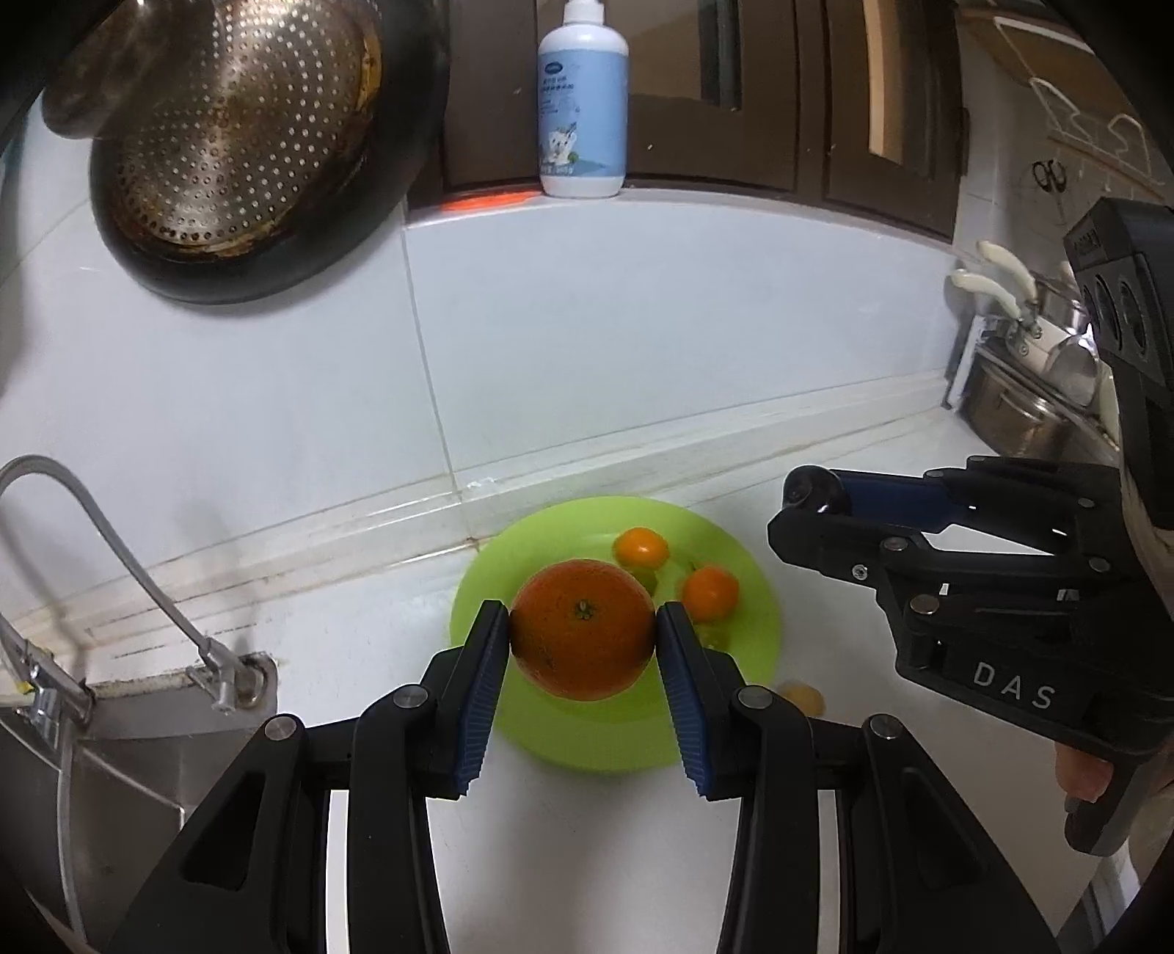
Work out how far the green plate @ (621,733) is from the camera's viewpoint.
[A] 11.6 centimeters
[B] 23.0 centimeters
B
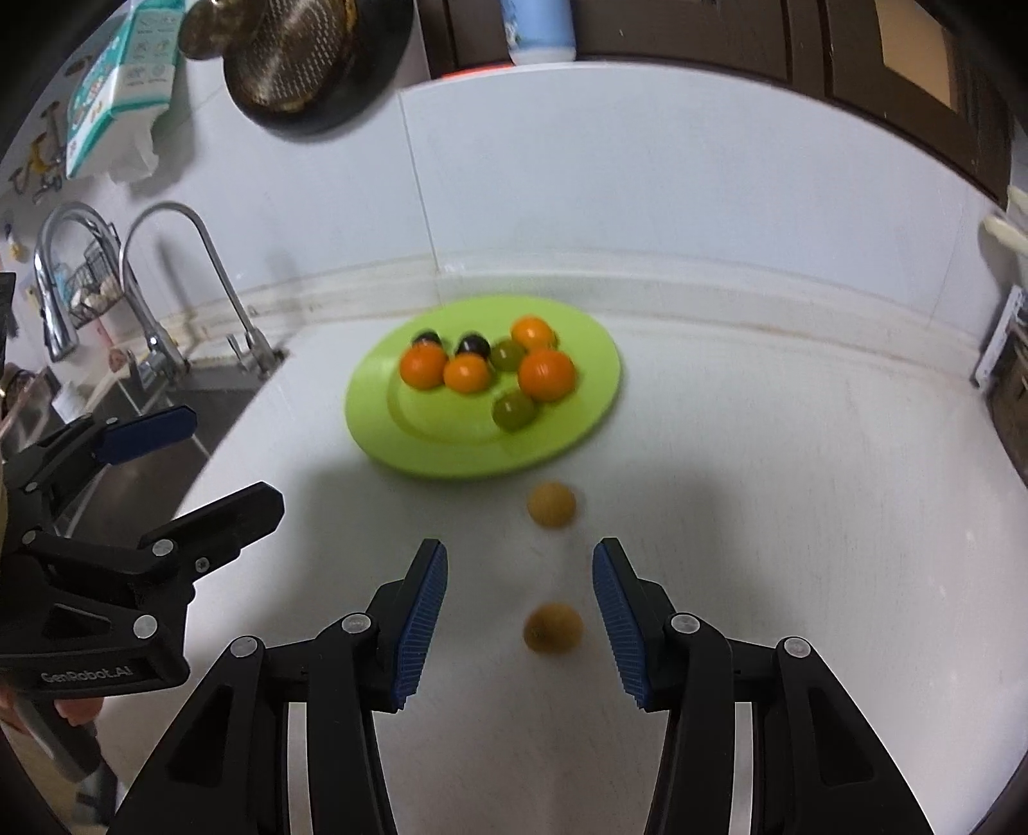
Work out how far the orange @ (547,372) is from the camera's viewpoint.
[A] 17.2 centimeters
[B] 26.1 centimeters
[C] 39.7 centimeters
B
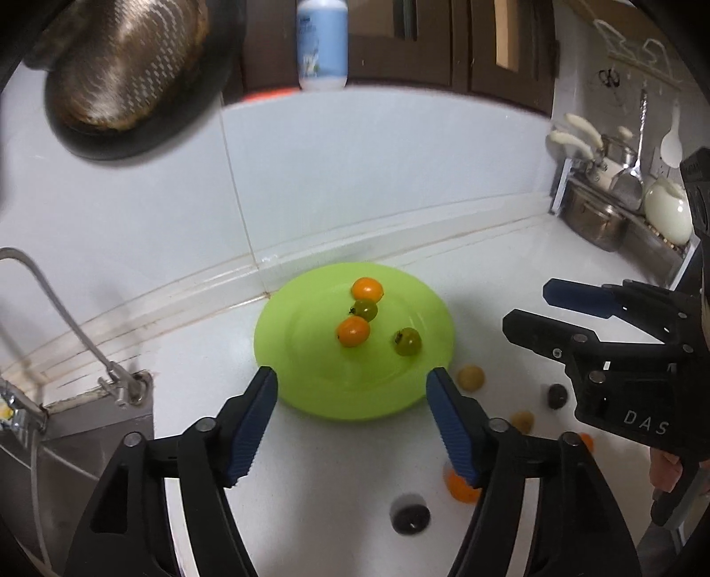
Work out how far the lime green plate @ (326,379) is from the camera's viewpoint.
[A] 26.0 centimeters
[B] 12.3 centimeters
A
